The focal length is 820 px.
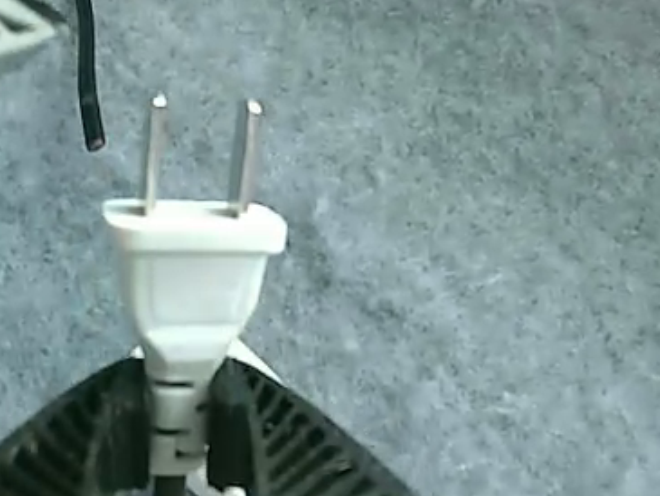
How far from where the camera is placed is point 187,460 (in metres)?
0.12

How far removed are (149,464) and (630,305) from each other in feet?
0.64

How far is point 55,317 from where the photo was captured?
8.51 inches

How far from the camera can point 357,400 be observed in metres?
0.23

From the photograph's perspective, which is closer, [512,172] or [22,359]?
[22,359]

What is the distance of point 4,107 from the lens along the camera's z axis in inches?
9.62

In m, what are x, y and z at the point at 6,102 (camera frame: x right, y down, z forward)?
(-0.100, -0.045, 0.246)

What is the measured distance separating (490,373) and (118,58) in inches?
6.08

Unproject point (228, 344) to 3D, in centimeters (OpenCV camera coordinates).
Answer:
(-1.4, 1.4, 11.7)

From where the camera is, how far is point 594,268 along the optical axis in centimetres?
27.2

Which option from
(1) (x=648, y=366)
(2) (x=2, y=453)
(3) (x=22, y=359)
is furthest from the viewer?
(1) (x=648, y=366)

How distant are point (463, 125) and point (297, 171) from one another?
0.07 m

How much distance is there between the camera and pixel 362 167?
270mm

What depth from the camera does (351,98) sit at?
284 mm

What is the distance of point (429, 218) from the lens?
26.6cm

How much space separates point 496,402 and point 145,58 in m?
0.16

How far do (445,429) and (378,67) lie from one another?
0.432ft

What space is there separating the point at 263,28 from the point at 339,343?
122mm

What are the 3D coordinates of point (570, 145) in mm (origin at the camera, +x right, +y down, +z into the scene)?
(84, -36, 298)

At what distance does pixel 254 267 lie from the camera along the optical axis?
0.11m

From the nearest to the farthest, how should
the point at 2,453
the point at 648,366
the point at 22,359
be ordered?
the point at 2,453, the point at 22,359, the point at 648,366

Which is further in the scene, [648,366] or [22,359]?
[648,366]
